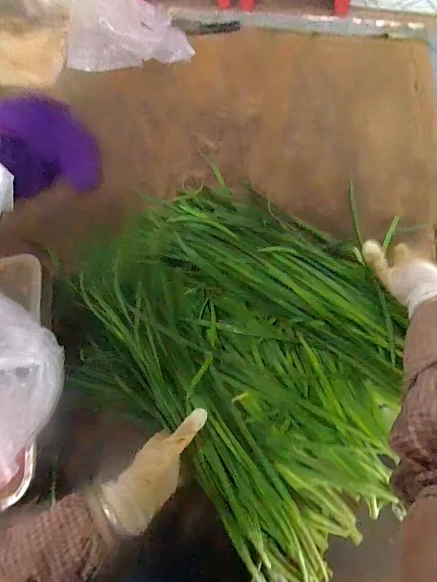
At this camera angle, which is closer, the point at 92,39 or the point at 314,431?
the point at 314,431

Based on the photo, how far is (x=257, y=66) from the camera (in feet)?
2.78

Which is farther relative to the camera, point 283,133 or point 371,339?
point 283,133

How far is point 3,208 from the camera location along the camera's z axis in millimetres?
634

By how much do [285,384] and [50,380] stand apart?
0.28 meters

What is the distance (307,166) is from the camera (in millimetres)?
683

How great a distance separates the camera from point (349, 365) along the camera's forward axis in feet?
1.33

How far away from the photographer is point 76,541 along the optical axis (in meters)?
0.28

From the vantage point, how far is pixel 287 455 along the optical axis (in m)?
0.41

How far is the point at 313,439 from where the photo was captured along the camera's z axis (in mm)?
411

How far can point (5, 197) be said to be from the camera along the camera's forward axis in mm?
633

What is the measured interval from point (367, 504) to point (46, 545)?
1.138 ft

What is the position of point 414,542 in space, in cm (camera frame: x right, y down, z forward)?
(13.1, 16.9, 21.2)

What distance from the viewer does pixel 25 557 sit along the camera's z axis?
0.27 m

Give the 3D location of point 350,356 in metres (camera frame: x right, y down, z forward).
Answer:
(0.169, 0.084, 0.406)

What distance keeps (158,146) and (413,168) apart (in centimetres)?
55.2

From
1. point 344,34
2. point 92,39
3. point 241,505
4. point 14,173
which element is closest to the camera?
point 241,505

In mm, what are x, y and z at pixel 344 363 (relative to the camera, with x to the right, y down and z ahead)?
(161, 94, 409)

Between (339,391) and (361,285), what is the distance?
5.79 inches

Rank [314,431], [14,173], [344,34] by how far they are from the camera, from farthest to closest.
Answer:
[344,34] → [14,173] → [314,431]

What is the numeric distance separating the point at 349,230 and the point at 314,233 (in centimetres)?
9.6

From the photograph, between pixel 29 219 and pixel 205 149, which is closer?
pixel 29 219

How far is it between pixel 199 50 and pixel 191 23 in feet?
0.64
